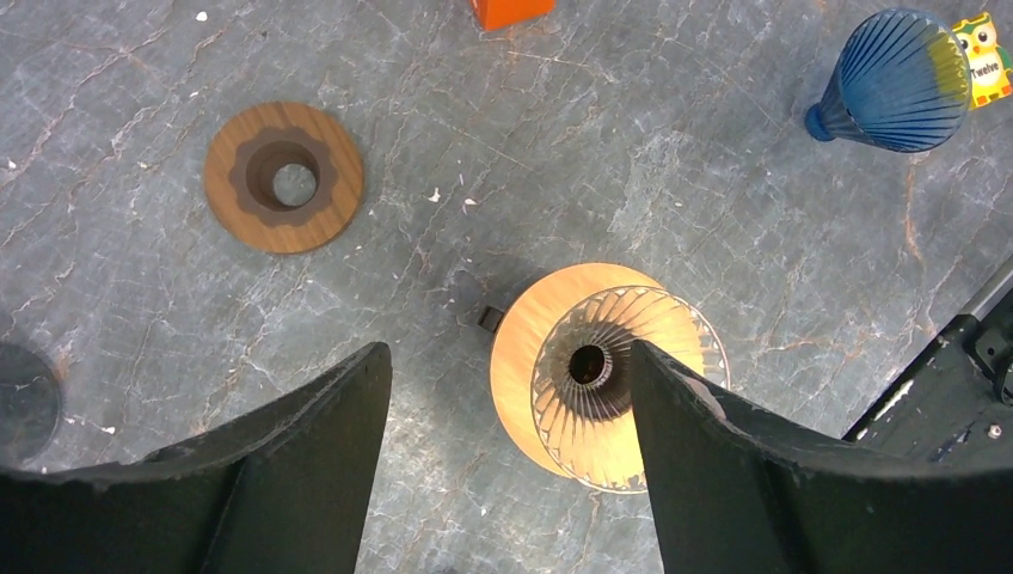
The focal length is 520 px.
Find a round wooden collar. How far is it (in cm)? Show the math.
Pixel: (283, 134)
Edges: (204, 177), (362, 177)
Span in the image = 362 - 204 = 158 px
True span: about 9.9 cm
Distance from the camera = focal length * true span / span in the image = 520 * 9.9 / 158 = 32.6 cm
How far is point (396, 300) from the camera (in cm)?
36.6
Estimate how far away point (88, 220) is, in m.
0.343
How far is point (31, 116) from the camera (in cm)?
34.1
